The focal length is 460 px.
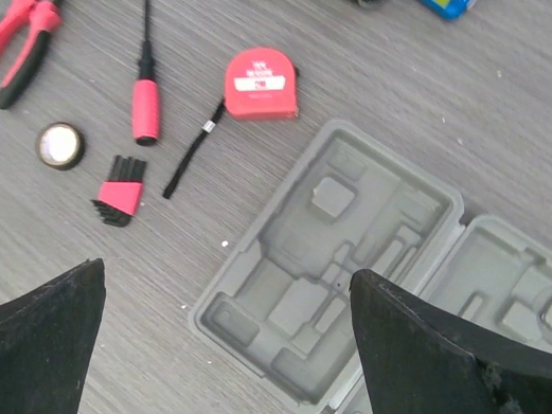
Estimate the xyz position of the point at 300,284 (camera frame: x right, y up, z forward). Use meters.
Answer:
(0.018, -0.060, 0.354)

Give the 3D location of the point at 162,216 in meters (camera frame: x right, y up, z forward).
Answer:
(-0.098, -0.008, 0.387)

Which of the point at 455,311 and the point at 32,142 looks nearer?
the point at 455,311

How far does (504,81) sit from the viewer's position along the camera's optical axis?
387 millimetres

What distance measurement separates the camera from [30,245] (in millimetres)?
391

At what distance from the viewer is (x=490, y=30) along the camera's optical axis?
395mm

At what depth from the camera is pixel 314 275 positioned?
363 mm

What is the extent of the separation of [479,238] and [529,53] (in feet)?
0.515

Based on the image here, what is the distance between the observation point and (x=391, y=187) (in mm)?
374

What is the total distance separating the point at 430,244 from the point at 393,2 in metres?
0.209

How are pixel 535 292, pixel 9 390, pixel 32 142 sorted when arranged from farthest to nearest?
pixel 32 142 → pixel 535 292 → pixel 9 390

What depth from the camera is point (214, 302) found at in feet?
1.170

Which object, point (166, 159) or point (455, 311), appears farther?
point (166, 159)

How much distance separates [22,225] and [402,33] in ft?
1.218

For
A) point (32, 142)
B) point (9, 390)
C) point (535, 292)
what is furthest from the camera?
point (32, 142)

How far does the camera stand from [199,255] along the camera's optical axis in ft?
1.247

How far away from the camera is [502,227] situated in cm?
35.8

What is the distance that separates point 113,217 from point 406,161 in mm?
244

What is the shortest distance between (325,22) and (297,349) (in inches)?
10.86

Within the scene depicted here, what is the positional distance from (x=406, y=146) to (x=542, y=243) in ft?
0.410

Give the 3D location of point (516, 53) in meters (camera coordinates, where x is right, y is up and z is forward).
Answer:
(0.193, 0.124, 0.390)

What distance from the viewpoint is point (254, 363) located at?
0.344m

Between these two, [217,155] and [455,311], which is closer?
[455,311]
